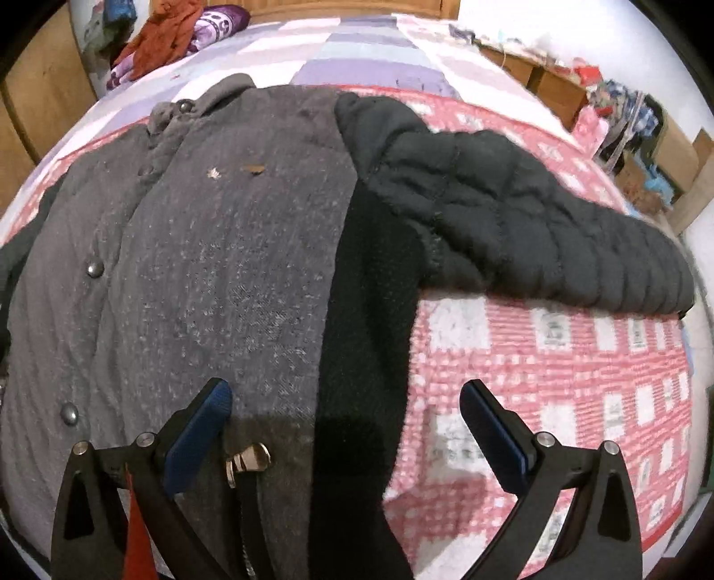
> Depth comparison between point [481, 438] and point [141, 211]: which is farther?
point [141, 211]
> Depth comparison between point [297, 190] and point [414, 463]: which is farther?
point [297, 190]
> Depth comparison between point [423, 172] and point [325, 362]: which is farther?
point [423, 172]
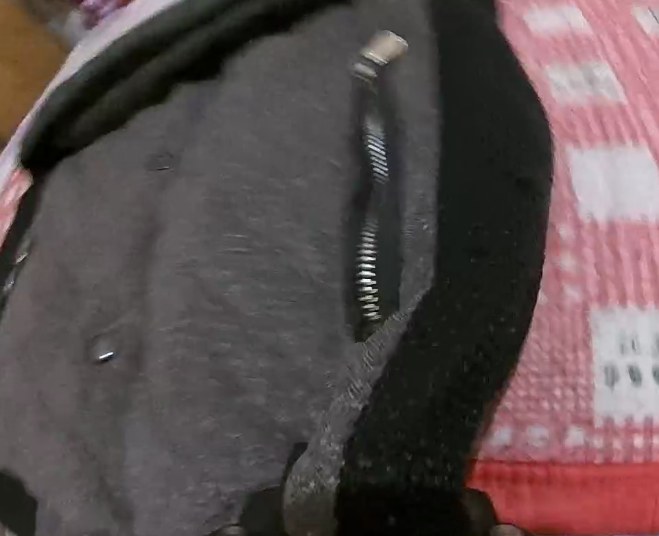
> Depth comparison between point [587, 130] and point [625, 517]: which is farther?
point [587, 130]
> Depth comparison between point [75, 431] and point [301, 69]: which is farther?
point [301, 69]
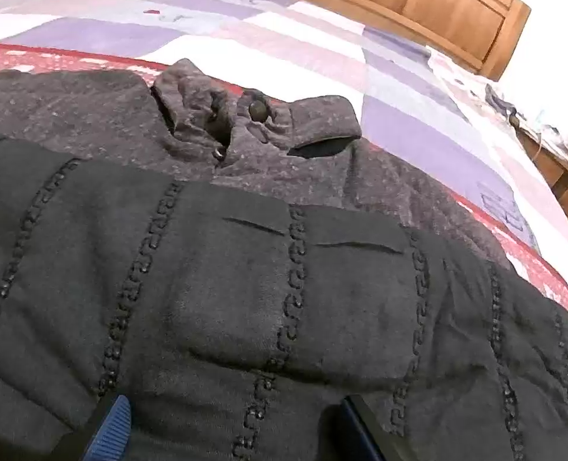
> Depth comparison between point [294, 199] and point [230, 16]: which is farther?
point [230, 16]
> Depth comparison between point [419, 320] and point [449, 44]: which is farther?
point [449, 44]
